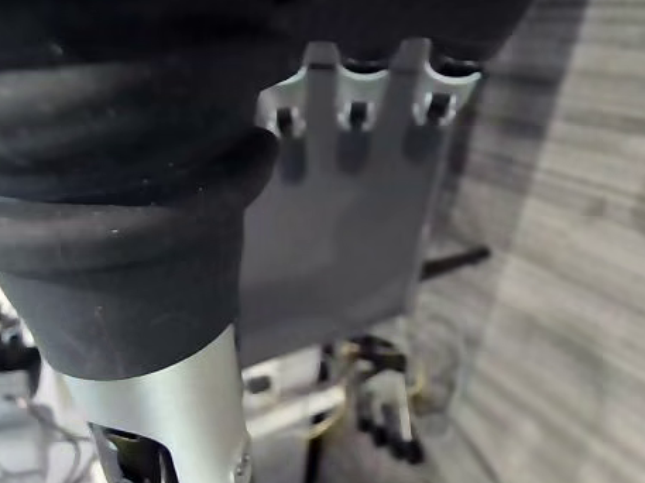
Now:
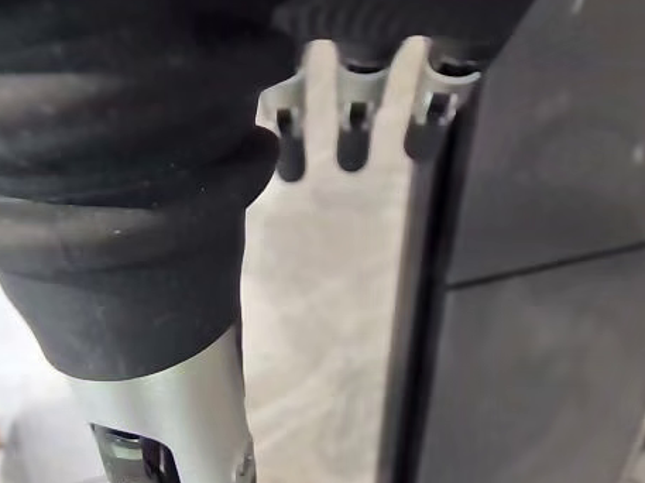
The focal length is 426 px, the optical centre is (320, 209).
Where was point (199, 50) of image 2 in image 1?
on the gripper
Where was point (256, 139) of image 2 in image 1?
on the gripper
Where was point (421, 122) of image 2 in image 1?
on the gripper
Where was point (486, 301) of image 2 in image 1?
hidden
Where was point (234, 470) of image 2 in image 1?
on the gripper
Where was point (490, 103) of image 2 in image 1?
out of view
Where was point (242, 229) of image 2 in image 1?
on the gripper
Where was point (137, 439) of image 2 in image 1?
on the gripper
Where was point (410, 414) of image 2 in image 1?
hidden
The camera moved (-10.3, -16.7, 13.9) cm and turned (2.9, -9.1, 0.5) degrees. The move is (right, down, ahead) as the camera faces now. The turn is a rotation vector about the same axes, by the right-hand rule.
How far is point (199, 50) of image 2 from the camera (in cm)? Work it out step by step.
Match in image 1: it moves with the camera, so can't triangulate
Depth by eye ≈ 5.8 cm
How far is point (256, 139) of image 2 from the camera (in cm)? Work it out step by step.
Match in image 1: it moves with the camera, so can't triangulate
Depth by eye ≈ 7.7 cm
